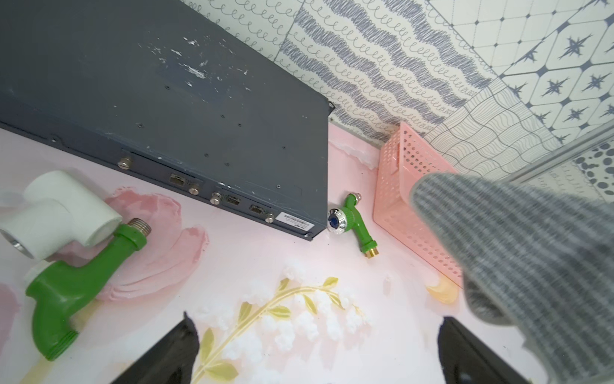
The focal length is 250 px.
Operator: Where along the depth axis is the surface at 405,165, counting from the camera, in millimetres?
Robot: 640
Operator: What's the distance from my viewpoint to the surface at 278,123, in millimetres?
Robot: 398
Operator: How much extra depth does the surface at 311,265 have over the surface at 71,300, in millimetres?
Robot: 152
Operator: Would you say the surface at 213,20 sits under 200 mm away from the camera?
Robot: No
